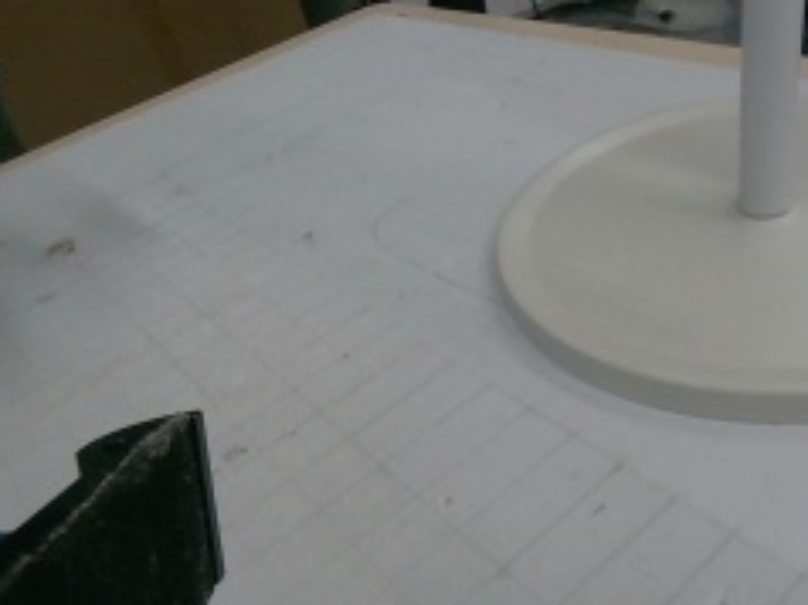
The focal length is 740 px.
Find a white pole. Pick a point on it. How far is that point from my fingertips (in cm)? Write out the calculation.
Where the fingertips would meet: at (547, 449), depth ≈ 11.2 cm
White pole: at (772, 42), depth ≈ 23.5 cm
Ahead = object depth - fingertip depth = 23.5 - 11.2 = 12.3 cm
Right of the fingertips ≈ 8.2 cm
Down from the fingertips ≈ -12.3 cm
Distance = √(ahead² + right² + down²) = √(12.3² + 8.2² + (-12.3)²) = 19.2 cm
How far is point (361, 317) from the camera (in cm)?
30.0
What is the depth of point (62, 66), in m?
1.62
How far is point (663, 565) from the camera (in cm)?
19.0
